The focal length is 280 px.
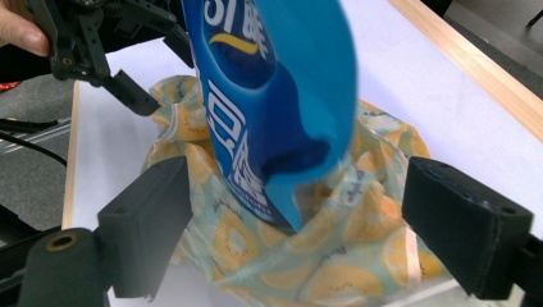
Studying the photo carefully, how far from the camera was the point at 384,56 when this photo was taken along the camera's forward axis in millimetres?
391

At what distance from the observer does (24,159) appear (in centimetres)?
121.7

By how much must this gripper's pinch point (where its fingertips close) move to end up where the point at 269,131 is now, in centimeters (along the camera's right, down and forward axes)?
(-1.0, -1.7, 2.7)

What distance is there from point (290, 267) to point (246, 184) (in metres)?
0.062

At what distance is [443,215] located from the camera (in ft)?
0.250

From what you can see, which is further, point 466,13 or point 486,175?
point 466,13

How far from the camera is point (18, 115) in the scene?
1.333 m

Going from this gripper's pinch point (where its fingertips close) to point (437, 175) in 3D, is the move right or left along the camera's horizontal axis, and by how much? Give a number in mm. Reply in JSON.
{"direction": "right", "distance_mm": 39}

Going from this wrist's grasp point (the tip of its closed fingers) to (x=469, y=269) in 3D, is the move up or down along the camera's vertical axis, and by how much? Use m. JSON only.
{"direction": "down", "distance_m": 0.022}

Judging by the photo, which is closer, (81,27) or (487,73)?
(81,27)

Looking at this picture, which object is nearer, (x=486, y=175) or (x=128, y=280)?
(x=128, y=280)

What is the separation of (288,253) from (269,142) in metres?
0.077

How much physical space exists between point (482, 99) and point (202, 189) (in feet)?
1.134

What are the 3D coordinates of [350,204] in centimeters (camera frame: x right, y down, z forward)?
(4.7, 3.0, 16.4)

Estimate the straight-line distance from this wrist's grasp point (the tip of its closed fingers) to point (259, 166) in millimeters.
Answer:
47

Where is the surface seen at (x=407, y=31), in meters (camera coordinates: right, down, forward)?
(0.205, -0.183, 0.415)

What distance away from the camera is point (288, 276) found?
0.183 m

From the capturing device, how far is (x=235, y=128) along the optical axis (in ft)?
0.511

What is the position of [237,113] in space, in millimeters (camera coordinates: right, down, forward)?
(-18, -21, 149)

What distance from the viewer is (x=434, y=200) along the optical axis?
0.079 meters

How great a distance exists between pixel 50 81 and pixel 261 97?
178.1 centimetres

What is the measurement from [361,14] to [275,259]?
1.381ft

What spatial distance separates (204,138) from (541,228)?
12.60 inches

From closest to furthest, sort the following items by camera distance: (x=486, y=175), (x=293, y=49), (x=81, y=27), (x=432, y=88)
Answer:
1. (x=293, y=49)
2. (x=81, y=27)
3. (x=486, y=175)
4. (x=432, y=88)

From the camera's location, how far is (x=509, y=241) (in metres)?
0.062

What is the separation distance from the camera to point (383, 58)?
1.277 ft

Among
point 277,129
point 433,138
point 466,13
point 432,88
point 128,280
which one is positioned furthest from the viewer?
point 466,13
